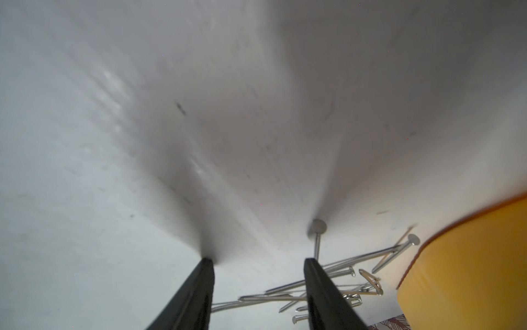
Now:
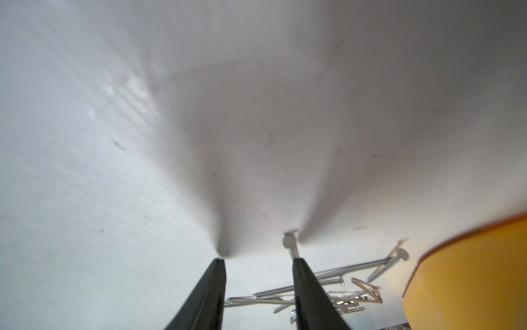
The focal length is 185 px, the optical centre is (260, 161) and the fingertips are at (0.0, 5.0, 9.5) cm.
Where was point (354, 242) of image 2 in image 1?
[372, 229]
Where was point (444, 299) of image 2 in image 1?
[449, 283]
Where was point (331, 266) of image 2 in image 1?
[344, 256]
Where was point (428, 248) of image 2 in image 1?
[433, 233]
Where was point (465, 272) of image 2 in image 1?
[470, 255]
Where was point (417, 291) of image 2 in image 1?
[419, 279]
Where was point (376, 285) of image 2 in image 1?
[377, 276]
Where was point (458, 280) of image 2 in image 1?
[463, 263]
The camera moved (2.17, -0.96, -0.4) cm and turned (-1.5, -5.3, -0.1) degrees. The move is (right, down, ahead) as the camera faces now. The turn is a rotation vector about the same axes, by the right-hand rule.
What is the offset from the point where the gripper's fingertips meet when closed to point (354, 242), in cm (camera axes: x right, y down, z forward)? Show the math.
Match in image 1: (372, 229)
Lens distortion: small
With the camera's turn undone = (372, 229) rotated by (1.5, 5.3, 0.1) degrees = (395, 228)
Disparity in x = 395 − 354 = 41 px
Pixels from centre = 395 − 260 = 135 px
Depth = (focal length × move right − pixels from centre × move ahead) / disparity = (185 × 2.17 − 135 × (-0.4)) / 41 = (401.45 − (-54)) / 41 = 455.45 / 41 = 11.1 cm
Right of the camera ≈ 5.6 cm
Down from the camera ≈ 4.6 cm
From the fingertips = (right, down, depth) − fingertips = (5.6, 4.6, 11.1) − (0.0, 5.0, 9.5) = (5.6, -0.4, 1.6) cm
Between the fingers? no
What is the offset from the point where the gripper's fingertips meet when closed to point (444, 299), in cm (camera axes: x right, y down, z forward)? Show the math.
Match in image 1: (449, 283)
Lens distortion: small
With the camera's turn undone = (449, 283) rotated by (1.5, 5.3, 0.1) degrees = (483, 289)
Disparity in x = 483 − 444 = 39 px
Pixels from centre = 483 − 260 = 223 px
Depth = (focal length × move right − pixels from centre × move ahead) / disparity = (185 × 2.17 − 223 × (-0.4)) / 39 = (401.45 − (-89.2)) / 39 = 490.65 / 39 = 12.6 cm
Right of the camera ≈ 12.6 cm
Down from the camera ≈ 8.8 cm
From the fingertips = (right, down, depth) − fingertips = (12.6, 8.8, 12.6) − (0.0, 5.0, 9.5) = (12.6, 3.8, 3.1) cm
Between the fingers? no
